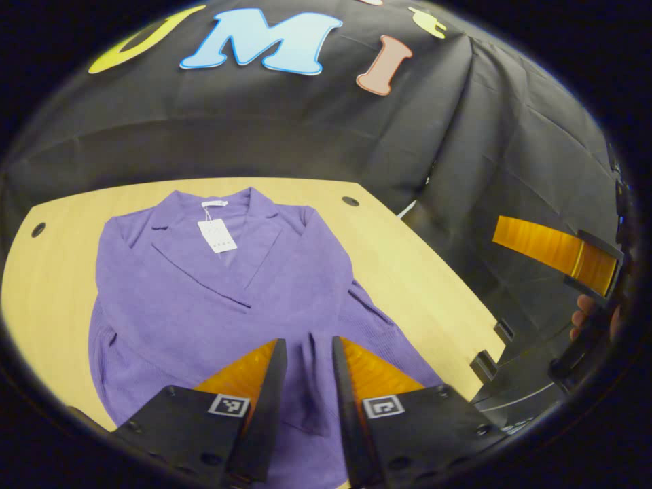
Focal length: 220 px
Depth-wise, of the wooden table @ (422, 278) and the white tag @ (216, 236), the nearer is the white tag.
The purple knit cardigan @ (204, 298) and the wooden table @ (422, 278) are 44.1 centimetres apart.
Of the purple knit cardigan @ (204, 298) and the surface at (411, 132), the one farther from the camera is the surface at (411, 132).
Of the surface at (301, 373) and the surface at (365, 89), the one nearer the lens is the surface at (301, 373).
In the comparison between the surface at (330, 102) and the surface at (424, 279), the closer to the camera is the surface at (424, 279).
